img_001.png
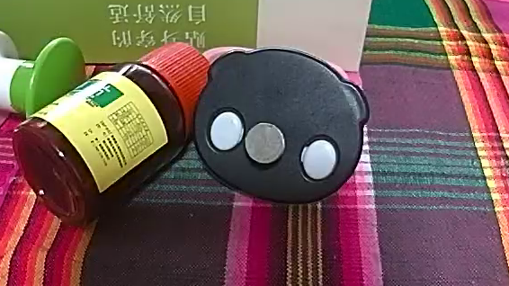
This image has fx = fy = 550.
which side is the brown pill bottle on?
left
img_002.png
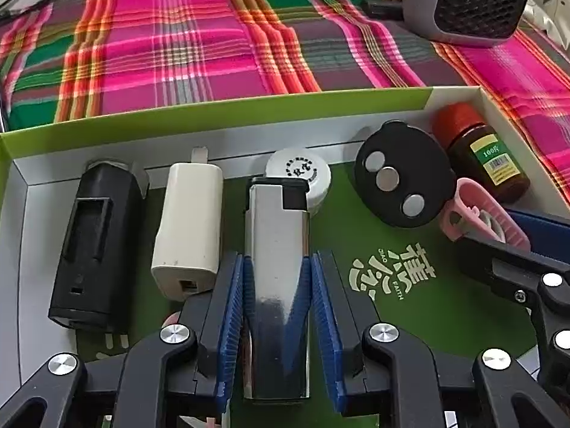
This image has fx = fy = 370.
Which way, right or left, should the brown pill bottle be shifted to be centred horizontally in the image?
left
